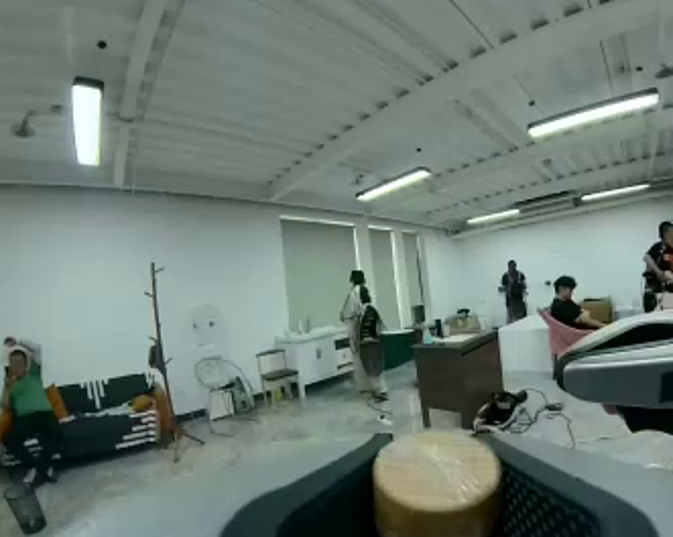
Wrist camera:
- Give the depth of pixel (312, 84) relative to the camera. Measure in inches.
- The depth is 91.3 inches.
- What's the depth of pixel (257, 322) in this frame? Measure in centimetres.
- It's about 426.2 centimetres away.
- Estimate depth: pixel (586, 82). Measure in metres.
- It's 1.863 metres away.
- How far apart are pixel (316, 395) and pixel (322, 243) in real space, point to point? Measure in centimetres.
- Roughly 241.7 centimetres in a straight line.
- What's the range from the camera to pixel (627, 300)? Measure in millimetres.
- I'd say 3914 millimetres.
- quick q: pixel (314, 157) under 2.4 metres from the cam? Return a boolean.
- false
